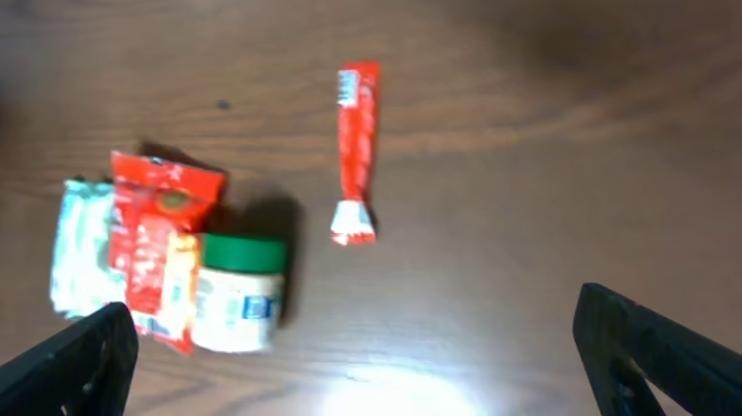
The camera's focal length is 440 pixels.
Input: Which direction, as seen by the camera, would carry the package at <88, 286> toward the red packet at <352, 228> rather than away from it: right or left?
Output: right
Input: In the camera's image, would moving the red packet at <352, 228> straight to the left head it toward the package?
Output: yes
